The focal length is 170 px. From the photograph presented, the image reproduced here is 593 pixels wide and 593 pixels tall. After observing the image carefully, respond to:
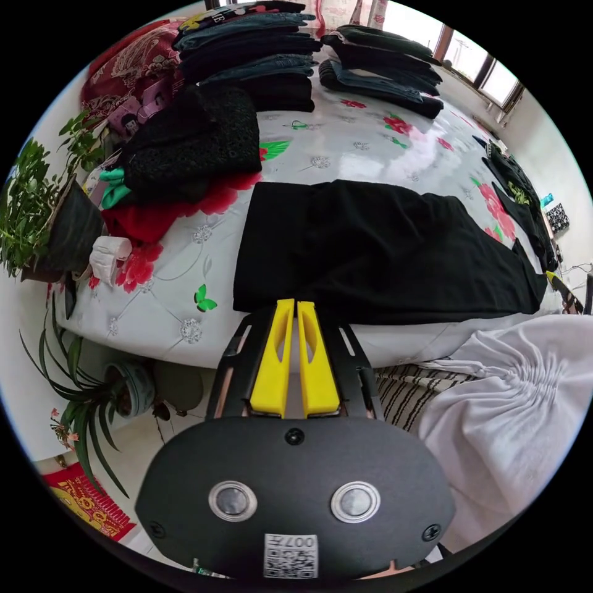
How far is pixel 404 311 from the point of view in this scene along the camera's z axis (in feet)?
0.726

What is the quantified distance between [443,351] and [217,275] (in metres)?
0.415

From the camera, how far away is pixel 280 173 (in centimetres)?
28.7

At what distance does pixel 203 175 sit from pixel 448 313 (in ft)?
1.529

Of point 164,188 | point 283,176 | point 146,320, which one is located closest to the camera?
point 164,188

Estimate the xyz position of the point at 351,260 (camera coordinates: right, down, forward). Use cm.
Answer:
(6.3, -5.0, 20.6)

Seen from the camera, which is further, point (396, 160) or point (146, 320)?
point (396, 160)

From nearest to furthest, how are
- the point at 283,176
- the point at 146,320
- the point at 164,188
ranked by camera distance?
the point at 164,188, the point at 146,320, the point at 283,176

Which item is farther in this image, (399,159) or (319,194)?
(399,159)

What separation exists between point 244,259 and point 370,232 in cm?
16.2

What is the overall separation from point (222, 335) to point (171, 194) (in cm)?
27.0

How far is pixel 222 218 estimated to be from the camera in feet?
0.894

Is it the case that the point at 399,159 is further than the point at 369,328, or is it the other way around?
the point at 399,159

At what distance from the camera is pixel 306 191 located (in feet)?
0.799

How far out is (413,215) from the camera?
20.4cm

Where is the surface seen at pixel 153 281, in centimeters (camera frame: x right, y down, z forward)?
(-26.8, -3.6, 25.2)

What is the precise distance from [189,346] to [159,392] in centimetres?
91.0

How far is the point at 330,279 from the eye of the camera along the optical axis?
0.645 feet

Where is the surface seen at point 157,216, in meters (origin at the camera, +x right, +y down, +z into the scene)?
(-0.279, -0.166, 0.249)

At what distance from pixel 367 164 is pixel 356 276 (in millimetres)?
301

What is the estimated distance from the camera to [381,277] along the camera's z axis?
212 mm

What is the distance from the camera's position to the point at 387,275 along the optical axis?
213mm

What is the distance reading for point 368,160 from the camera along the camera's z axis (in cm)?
30.0
